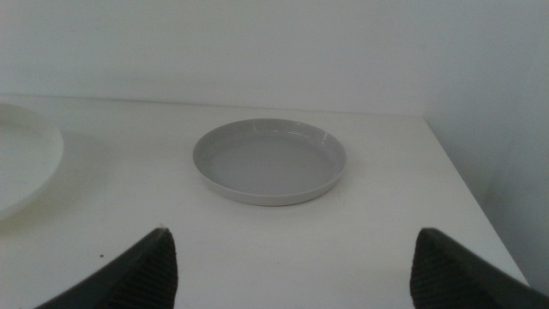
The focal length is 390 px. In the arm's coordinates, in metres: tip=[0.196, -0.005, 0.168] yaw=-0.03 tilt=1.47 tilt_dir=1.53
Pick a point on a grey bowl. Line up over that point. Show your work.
Grey bowl: at (269, 161)
Going straight down, the gripper lands: below the image
Gap right in the image: about -0.007 m
Gap up in the image: about 0.333 m
Image right, in the arm's axes = (cos(yaw), sin(yaw)) = (cos(-0.03), sin(-0.03)) = (1.000, -0.030)
Image up, in the arm's axes = (-sin(yaw), cos(yaw)) = (0.030, 1.000)
Move = gap right * image right + gap up * image up = -0.007 * (1.000, -0.030) + 0.333 * (0.030, 1.000) = (0.003, 0.333) m
Target = tip + move = (0.196, -0.005) + (0.003, 0.333) = (0.199, 0.328) m
Distance to move = sqrt(0.003^2 + 0.333^2) = 0.333 m
Lined up before the move (within 0.02 m)? 0.333 >= 0.02, so no
